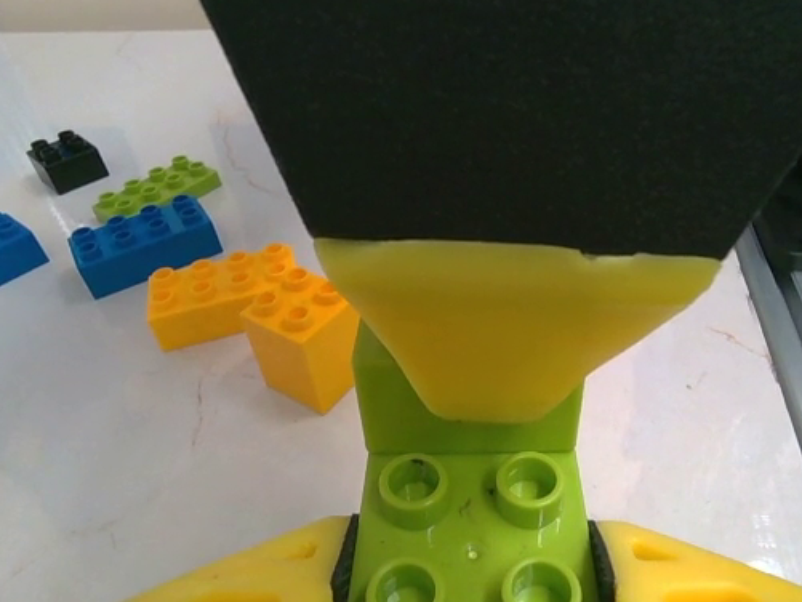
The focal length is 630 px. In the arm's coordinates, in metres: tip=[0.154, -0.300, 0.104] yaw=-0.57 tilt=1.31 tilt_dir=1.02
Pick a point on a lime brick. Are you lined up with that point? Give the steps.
Lime brick: at (471, 564)
Going straight down, the gripper lands at: (478, 556)
Offset right in the picture ≈ 0.000 m
Offset up in the picture ≈ -0.007 m
Picture right, in the arm's axes = (cos(yaw), sin(yaw)) = (cos(-0.57), sin(-0.57)) = (0.842, -0.540)
Picture up, in the arm's axes = (-sin(yaw), cos(yaw)) = (0.540, 0.842)
Move = offset right × picture right + offset up × picture up = 0.000 × (0.842, -0.540) + (-0.007) × (0.540, 0.842) = (-0.004, -0.006) m
New position = tip + move = (0.154, -0.300) + (-0.004, -0.006) = (0.150, -0.306) m
Distance to move = √((-0.004)² + (-0.006)²) = 0.007 m
Lined up (within 0.02 m)? 0.007 < 0.02, so yes
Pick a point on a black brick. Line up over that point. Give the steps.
Black brick: at (66, 160)
Going straight down, the gripper lands at: (478, 556)
Offset right in the picture ≈ -0.246 m
Offset up in the picture ≈ 0.295 m
Picture right, in the arm's axes = (cos(yaw), sin(yaw)) = (cos(-0.57), sin(-0.57)) = (0.842, -0.540)
Picture up, in the arm's axes = (-sin(yaw), cos(yaw)) = (0.540, 0.842)
Move = offset right × picture right + offset up × picture up = -0.246 × (0.842, -0.540) + 0.295 × (0.540, 0.842) = (-0.048, 0.381) m
New position = tip + move = (0.154, -0.300) + (-0.048, 0.381) = (0.106, 0.081) m
Distance to move = √((-0.048)² + 0.381²) = 0.384 m
Lined up before the move (within 0.02 m)? 0.384 ≥ 0.02, so no
